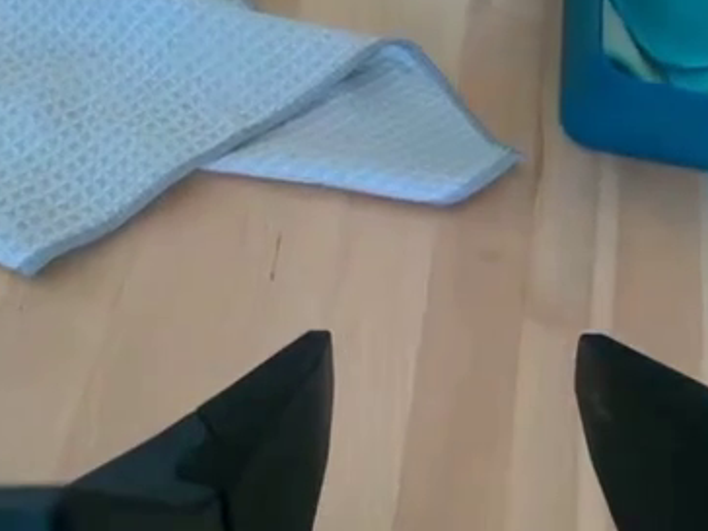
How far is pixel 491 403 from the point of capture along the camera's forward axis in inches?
11.21

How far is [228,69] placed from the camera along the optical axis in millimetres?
324

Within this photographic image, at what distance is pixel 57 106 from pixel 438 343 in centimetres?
21.6

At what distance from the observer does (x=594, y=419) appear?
95 mm

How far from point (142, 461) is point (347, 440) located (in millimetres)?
216

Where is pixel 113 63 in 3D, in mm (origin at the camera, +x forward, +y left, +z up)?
(325, 120, 101)

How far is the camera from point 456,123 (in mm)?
331

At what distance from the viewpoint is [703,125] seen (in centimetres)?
29.8

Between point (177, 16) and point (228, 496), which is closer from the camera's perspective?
point (228, 496)

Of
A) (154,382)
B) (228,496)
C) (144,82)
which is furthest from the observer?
(144,82)

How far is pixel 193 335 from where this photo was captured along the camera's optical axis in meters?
0.29

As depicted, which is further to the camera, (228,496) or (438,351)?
(438,351)

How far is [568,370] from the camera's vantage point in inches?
11.52

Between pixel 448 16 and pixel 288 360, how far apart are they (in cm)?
31.4

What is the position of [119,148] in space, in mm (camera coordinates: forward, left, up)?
(309, 111, 56)

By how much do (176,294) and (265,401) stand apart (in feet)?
0.72

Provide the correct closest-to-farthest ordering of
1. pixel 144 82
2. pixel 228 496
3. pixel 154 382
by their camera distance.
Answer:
1. pixel 228 496
2. pixel 154 382
3. pixel 144 82

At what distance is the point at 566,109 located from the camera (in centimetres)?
33.0

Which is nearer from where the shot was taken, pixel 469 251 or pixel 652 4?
pixel 469 251

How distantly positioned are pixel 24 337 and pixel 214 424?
24.1 centimetres

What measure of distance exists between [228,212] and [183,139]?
1.64 inches

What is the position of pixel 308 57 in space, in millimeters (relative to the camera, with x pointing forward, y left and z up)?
(327, 23, 106)

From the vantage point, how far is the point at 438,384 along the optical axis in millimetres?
286
